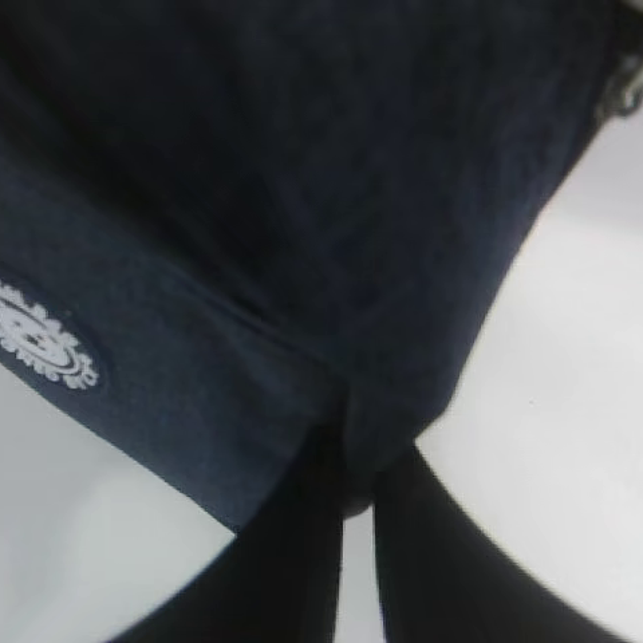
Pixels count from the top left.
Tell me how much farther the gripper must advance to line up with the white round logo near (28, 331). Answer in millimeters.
Around 31 mm forward.

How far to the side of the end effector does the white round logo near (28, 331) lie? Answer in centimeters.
It comes to 7.1 cm left.

